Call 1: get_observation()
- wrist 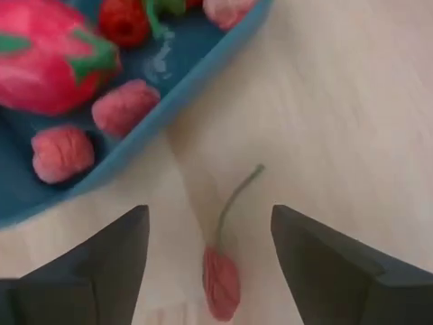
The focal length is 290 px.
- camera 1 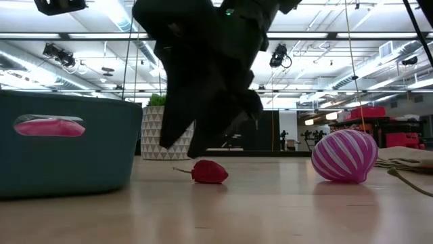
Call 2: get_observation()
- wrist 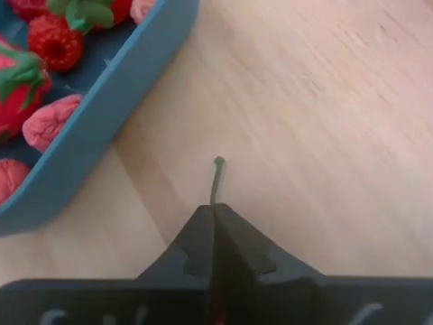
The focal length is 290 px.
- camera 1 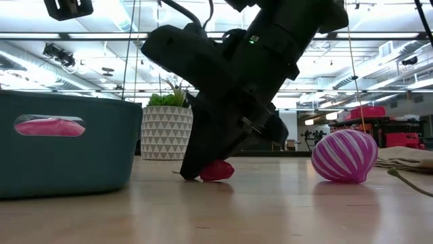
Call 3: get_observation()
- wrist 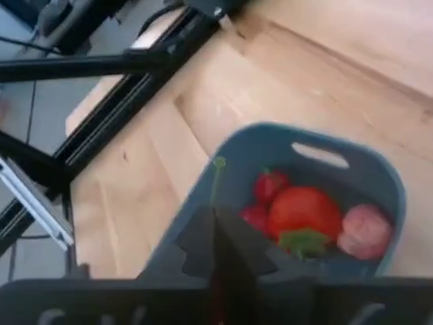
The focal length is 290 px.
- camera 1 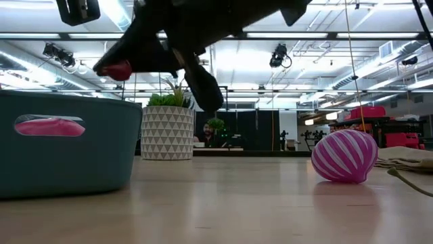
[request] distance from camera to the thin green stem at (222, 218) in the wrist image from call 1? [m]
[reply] Approx. 0.135 m
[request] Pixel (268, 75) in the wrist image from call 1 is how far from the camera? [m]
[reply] Approx. 0.135 m
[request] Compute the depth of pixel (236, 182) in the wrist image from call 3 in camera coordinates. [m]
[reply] Approx. 0.196 m
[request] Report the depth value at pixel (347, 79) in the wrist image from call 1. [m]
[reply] Approx. 0.131 m
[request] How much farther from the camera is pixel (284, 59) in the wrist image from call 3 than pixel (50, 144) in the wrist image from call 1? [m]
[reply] 0.158 m
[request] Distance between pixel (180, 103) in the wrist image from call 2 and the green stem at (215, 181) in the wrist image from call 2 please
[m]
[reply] Approx. 0.035 m
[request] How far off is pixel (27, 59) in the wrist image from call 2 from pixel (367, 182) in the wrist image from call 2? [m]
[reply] Approx. 0.125 m
